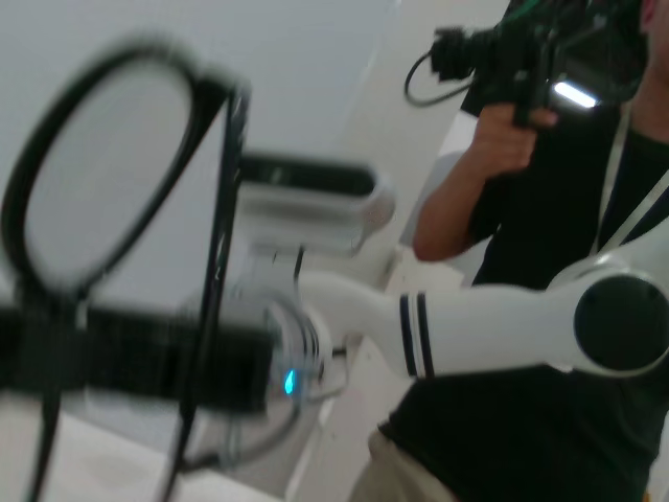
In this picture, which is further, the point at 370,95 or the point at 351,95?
the point at 370,95

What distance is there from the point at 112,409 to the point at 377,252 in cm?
101.6

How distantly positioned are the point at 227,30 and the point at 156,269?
0.253 m

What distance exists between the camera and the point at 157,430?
67.3 centimetres

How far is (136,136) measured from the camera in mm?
645

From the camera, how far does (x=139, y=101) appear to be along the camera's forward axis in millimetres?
643

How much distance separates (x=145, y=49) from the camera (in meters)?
0.640

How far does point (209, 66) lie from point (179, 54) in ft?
0.103

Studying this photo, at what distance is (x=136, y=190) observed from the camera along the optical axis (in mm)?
650

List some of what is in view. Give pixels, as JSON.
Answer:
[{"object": "person", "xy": [585, 126]}, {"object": "glasses", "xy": [95, 178]}]

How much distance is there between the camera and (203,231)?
66.1 centimetres

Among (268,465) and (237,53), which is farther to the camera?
(268,465)

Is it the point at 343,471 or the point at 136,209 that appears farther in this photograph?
the point at 343,471

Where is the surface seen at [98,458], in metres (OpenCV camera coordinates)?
(-0.218, 0.195, 0.612)

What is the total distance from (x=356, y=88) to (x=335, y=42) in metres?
0.052

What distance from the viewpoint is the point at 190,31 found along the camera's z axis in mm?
644

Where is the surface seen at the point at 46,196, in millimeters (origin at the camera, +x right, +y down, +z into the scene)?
(-280, -58, 640)

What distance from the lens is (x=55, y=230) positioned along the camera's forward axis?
643 mm
